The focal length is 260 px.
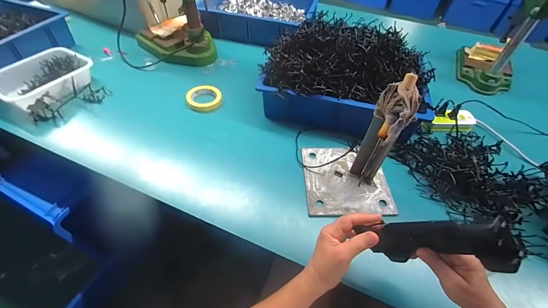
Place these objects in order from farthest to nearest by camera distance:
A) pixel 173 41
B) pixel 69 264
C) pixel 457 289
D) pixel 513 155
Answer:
pixel 69 264
pixel 173 41
pixel 513 155
pixel 457 289

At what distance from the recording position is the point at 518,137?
0.810 m

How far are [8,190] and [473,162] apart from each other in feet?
3.963

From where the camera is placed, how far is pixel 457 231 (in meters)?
0.320

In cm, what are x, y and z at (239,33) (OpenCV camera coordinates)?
(-13.7, -47.5, 100.9)

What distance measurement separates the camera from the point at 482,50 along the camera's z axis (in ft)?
3.006

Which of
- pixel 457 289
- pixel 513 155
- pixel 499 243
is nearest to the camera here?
pixel 499 243

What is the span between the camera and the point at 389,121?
45.4 cm

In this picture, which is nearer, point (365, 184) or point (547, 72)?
point (365, 184)

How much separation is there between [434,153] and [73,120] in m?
0.975

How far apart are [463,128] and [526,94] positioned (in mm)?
779

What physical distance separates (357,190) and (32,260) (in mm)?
1401

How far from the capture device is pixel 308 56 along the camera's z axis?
0.633 m

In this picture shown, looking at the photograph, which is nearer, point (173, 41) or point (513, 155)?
point (513, 155)

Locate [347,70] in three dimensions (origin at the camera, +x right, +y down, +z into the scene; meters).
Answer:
(0.182, -0.208, 0.639)

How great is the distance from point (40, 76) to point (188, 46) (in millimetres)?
451

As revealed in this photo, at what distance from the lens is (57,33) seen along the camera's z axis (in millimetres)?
879

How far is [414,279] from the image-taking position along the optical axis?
0.450 meters

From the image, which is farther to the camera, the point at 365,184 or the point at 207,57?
the point at 207,57

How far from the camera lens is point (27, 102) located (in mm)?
694

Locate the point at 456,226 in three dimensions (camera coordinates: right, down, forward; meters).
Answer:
(0.226, 0.090, 0.318)

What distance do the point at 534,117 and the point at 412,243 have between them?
54.47 inches

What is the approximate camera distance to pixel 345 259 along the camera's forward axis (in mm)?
374
